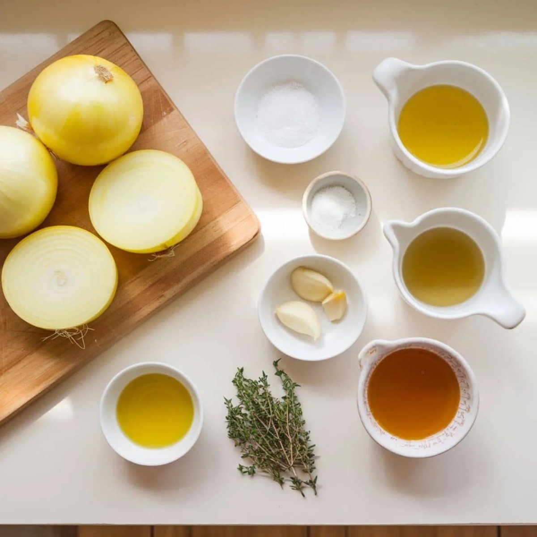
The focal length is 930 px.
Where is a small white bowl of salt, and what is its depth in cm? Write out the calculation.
Position in the image: (289, 109)
Edge pixels: (234, 110), (344, 108)
Apparent size = √((344 − 234)² + (110 − 108)²) = 110 px
Real size ≈ 8.3 cm
Depth = focal length × real size / apparent size = 930 × 8.3 / 110 = 70.2 cm
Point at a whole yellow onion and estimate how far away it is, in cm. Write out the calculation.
Position in the image: (85, 109)
Edge pixels: (33, 83), (137, 134)
Apparent size = √((137 − 33)² + (134 − 83)²) = 116 px
Real size ≈ 8.2 cm
Depth = focal length × real size / apparent size = 930 × 8.2 / 116 = 65.7 cm
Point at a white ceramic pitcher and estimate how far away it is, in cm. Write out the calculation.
Position in the image: (494, 266)
Edge pixels: (389, 220), (522, 320)
Apparent size = √((522 − 389)² + (320 − 220)²) = 166 px
Real size ≈ 11.9 cm
Depth = focal length × real size / apparent size = 930 × 11.9 / 166 = 66.7 cm
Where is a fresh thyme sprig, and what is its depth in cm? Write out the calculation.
Position in the image: (271, 432)
Edge pixels: (241, 367), (302, 495)
Apparent size = √((302 − 241)² + (495 − 367)²) = 142 px
Real size ≈ 10.4 cm
Depth = focal length × real size / apparent size = 930 × 10.4 / 142 = 68.1 cm
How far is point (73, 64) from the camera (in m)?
0.658
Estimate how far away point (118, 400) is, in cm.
68.4
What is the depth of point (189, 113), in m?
0.719
